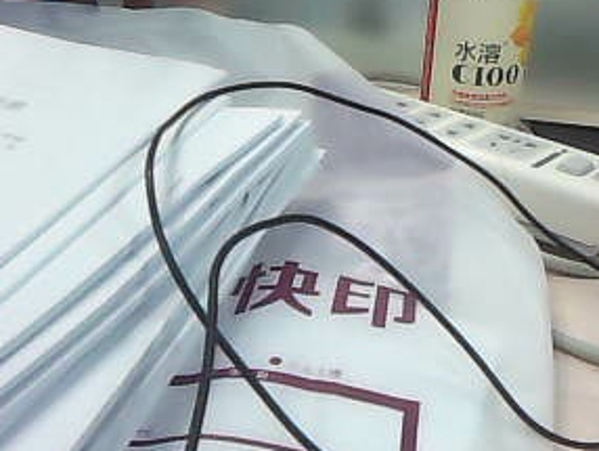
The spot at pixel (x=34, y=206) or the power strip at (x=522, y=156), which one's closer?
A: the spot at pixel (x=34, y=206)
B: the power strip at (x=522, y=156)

A: the spot at pixel (x=34, y=206)

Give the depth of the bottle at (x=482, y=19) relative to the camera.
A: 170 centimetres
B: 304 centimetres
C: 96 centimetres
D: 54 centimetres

D: 54 centimetres

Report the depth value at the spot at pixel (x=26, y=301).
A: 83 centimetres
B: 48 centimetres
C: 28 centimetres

C: 28 centimetres

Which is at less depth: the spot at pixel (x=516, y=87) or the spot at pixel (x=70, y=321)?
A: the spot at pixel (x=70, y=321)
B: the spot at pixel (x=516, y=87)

A: the spot at pixel (x=70, y=321)

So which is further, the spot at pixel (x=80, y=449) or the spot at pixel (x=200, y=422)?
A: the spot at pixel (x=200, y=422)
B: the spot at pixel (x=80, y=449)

A: the spot at pixel (x=200, y=422)

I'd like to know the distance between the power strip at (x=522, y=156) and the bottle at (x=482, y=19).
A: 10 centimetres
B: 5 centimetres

A: 10 centimetres

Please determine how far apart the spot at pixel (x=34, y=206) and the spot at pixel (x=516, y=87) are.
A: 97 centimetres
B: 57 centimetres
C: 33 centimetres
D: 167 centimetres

C: 33 centimetres

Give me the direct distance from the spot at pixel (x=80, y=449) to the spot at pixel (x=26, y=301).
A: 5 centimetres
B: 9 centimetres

A: 5 centimetres

